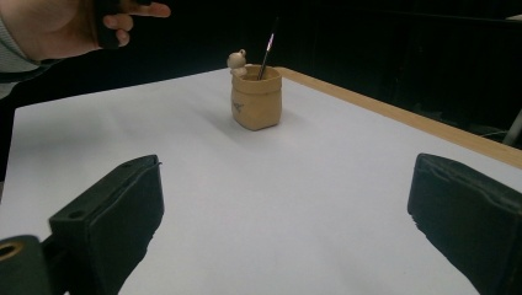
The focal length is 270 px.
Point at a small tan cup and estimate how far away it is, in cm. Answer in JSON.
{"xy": [256, 95], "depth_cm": 37.0}
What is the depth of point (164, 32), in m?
0.986
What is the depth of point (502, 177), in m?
0.307
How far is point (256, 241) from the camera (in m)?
0.231
